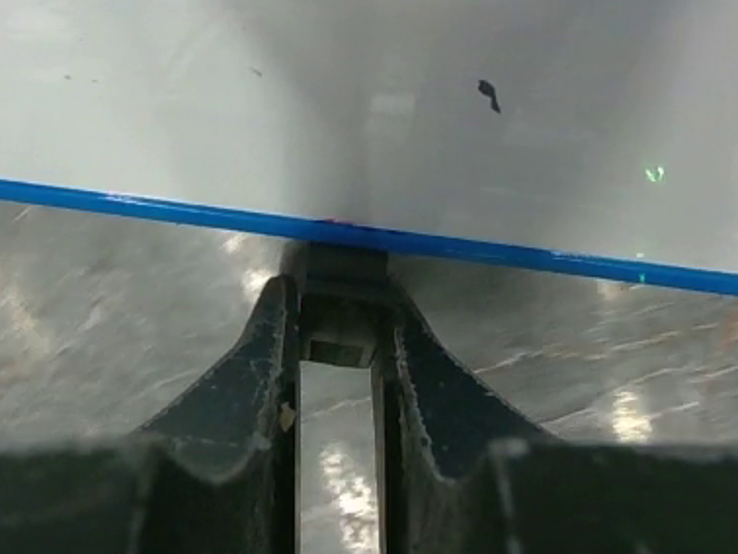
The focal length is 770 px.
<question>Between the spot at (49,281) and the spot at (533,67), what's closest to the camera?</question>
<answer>The spot at (533,67), by the look of it.</answer>
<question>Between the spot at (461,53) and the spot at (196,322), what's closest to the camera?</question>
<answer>The spot at (461,53), by the look of it.</answer>
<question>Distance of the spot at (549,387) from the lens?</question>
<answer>Around 16.1 cm.</answer>
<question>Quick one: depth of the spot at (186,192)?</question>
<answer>Around 15.6 cm.</answer>
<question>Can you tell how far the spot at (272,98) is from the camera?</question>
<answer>Approximately 14.4 cm.</answer>
